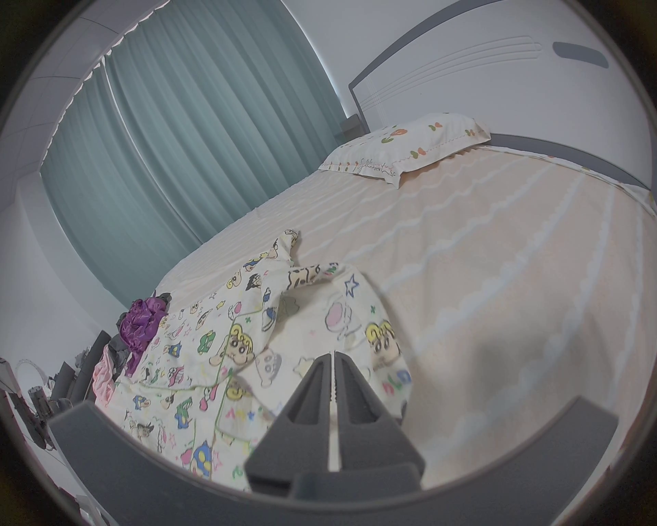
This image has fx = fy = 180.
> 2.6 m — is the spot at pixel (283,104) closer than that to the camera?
Yes.
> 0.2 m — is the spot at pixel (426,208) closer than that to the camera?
No.
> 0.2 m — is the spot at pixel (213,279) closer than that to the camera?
No.
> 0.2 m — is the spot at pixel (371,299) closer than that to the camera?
Yes.
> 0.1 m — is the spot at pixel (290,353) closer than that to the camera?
No.
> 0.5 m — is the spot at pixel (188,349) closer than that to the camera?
Yes.
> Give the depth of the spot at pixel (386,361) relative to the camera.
The camera is 0.115 m from the spot at pixel (386,361).
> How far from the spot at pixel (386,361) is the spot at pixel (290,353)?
About 0.105 m apart.
